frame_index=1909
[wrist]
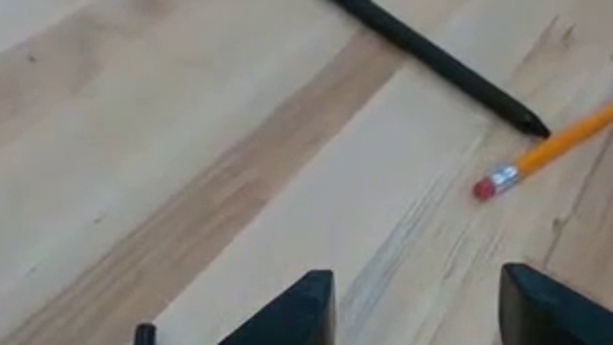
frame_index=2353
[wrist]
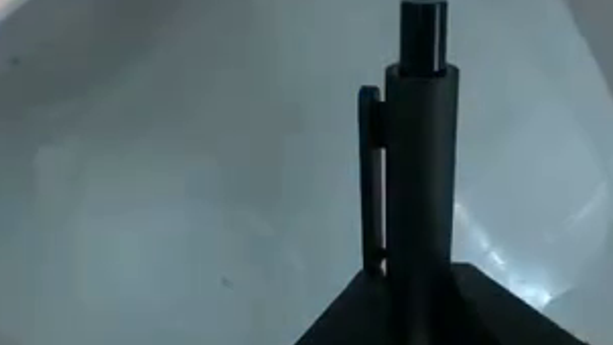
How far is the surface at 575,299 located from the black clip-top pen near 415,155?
3.9 in.
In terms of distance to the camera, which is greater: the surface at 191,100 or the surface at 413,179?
The surface at 191,100.
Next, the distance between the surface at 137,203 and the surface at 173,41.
1.3 in.
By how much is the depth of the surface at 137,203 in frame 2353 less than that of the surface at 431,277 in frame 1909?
4.4 in.
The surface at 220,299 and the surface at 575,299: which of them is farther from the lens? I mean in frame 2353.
The surface at 575,299.
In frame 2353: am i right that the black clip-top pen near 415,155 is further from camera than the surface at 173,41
No.
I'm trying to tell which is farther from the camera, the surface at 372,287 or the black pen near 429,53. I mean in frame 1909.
The black pen near 429,53.
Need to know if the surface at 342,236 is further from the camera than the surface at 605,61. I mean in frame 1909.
No.
